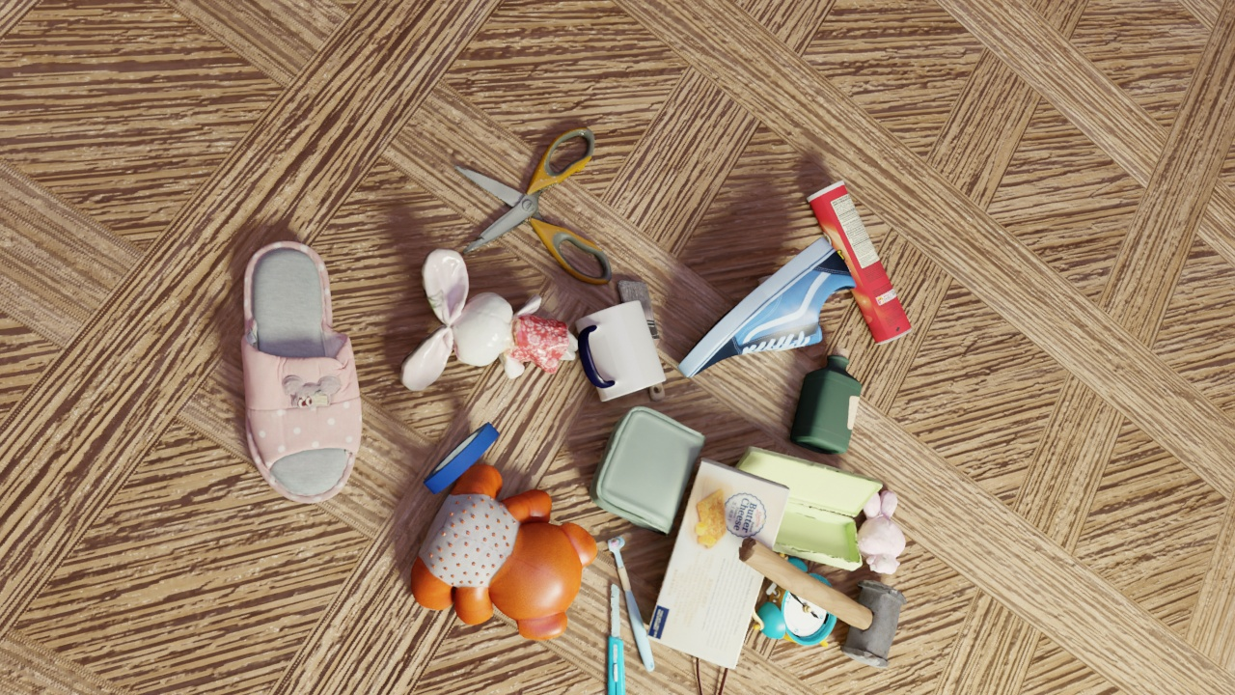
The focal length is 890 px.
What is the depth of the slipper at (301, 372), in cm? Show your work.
Edges: (293, 241), (308, 502)
True size parallel to the image plane ≈ 26.8 cm
Apparent size = √((308 − 293)² + (502 − 241)²) = 261 px
Depth = focal length × true size ÷ apparent size = 890 × 26.8 ÷ 261 = 91.4 cm
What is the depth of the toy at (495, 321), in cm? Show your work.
Edges: (407, 357), (575, 357)
True size parallel to the image plane ≈ 18.5 cm
Apparent size = 575 − 407 = 168 px
Depth = focal length × true size ÷ apparent size = 890 × 18.5 ÷ 168 = 98.0 cm
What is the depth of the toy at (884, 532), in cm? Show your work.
Edges: (875, 493), (891, 574)
True size parallel to the image plane ≈ 10.4 cm
Apparent size = √((891 − 875)² + (574 − 493)²) = 83 px
Depth = focal length × true size ÷ apparent size = 890 × 10.4 ÷ 83 = 111.5 cm
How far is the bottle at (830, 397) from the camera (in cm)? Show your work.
Edges: (839, 354), (816, 452)
True size parallel to the image plane ≈ 12.6 cm
Apparent size = √((839 − 816)² + (452 − 354)²) = 101 px
Depth = focal length × true size ÷ apparent size = 890 × 12.6 ÷ 101 = 111.0 cm
